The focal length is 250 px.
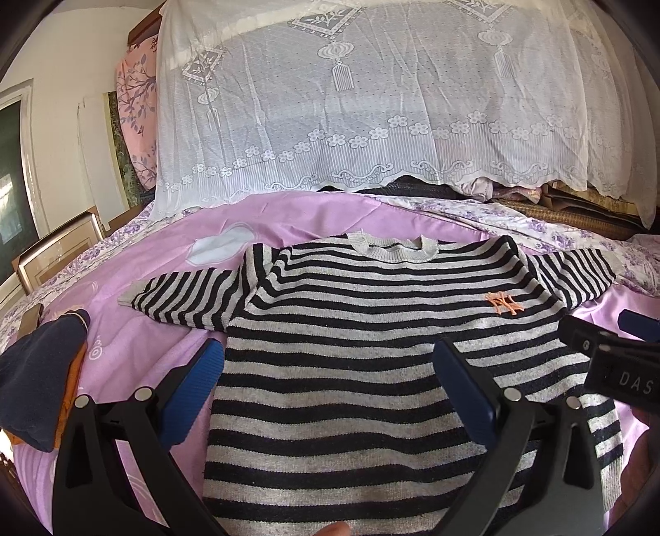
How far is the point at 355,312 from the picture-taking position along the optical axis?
28.0 cm

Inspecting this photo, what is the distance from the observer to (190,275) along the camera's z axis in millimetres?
374

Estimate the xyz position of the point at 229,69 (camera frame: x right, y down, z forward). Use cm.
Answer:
(-30.5, -62.4, 56.0)

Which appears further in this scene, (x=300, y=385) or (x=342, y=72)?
(x=342, y=72)

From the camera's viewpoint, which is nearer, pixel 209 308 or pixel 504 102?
pixel 209 308

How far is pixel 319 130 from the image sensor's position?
629mm

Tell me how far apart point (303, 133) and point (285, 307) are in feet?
1.849

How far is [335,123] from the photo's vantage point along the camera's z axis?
1.989 ft

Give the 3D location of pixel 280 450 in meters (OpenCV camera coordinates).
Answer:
(-0.034, 0.131, 0.148)

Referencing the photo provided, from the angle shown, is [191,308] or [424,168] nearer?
[191,308]

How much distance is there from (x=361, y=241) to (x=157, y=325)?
0.333 m

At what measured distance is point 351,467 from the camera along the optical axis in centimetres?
13.1

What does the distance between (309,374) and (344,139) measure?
2.013ft

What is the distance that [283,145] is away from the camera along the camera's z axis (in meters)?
0.678

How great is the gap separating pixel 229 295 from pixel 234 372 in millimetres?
125

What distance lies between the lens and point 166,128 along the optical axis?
687 millimetres

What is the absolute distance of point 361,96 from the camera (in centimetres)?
54.8
